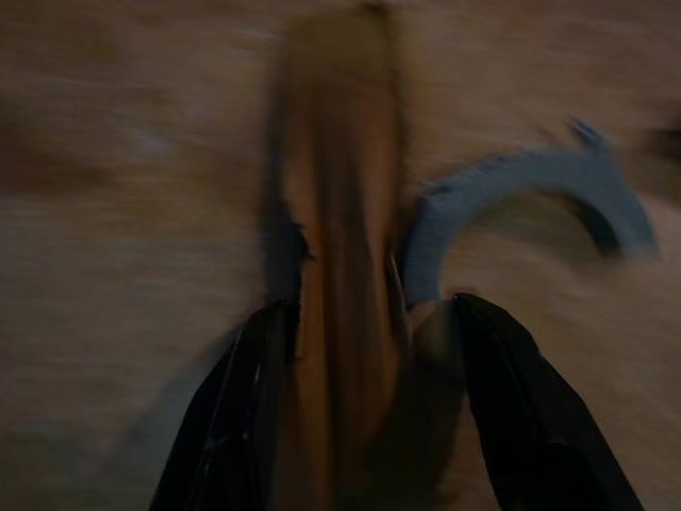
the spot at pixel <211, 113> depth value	12.5 centimeters
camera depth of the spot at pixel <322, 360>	10.1 centimeters
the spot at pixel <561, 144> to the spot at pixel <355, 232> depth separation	2.1 centimeters
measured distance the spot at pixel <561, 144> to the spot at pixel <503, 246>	3.6 centimeters
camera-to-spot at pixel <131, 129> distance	12.3 centimeters
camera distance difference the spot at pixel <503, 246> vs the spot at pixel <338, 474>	2.4 centimeters
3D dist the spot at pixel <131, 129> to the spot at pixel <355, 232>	7.2 centimeters
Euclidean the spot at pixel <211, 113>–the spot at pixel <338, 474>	10.0 centimeters
